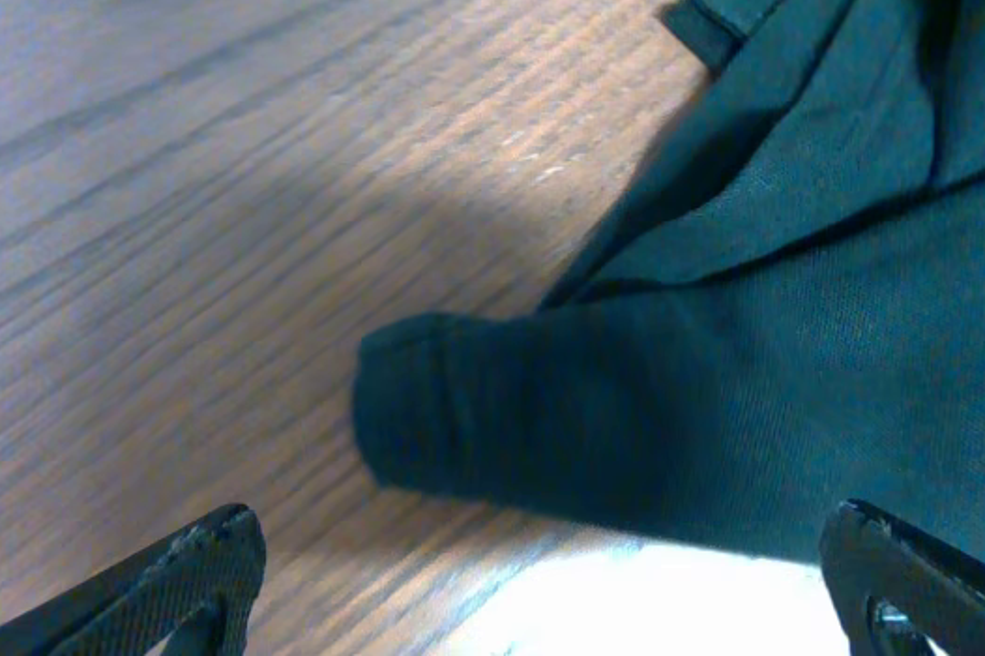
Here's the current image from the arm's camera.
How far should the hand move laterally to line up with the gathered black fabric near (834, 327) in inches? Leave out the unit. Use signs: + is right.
2.7
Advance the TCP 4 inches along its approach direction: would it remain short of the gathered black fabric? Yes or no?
No
